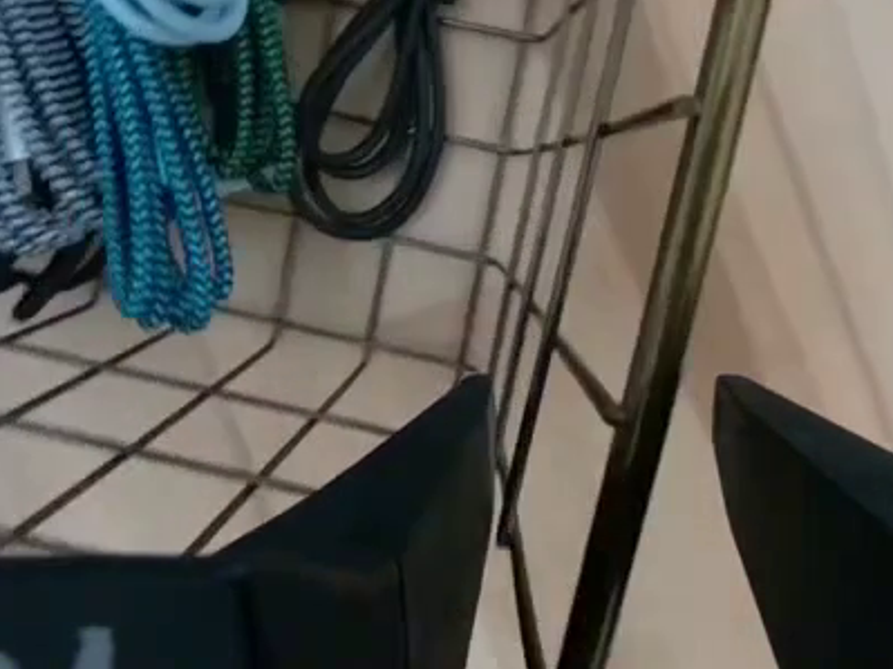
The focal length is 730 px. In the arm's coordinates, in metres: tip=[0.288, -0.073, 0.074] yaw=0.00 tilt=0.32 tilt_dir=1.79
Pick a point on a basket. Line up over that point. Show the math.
Basket: pixel (25, 455)
Where the gripper would land: (614, 402)
Offset right in the image ≈ -0.163 m
Offset up in the image ≈ -0.036 m
Image right, in the arm's axes = (cos(yaw), sin(yaw)) = (cos(0.00), sin(0.00)) = (1.000, 0.000)
Image up, in the arm's axes = (-sin(yaw), cos(yaw)) = (0.000, 1.000)
Move = offset right * image right + offset up * image up = -0.163 * (1.000, 0.000) + (-0.036) * (0.000, 1.000) = (-0.163, -0.036) m
Goal = tip + move = (0.288, -0.073) + (-0.163, -0.036) = (0.125, -0.109) m
Distance to move = sqrt((-0.163)^2 + (-0.036)^2) = 0.167 m
Lined up already (within 0.02 m)? 0.167 >= 0.02, so no
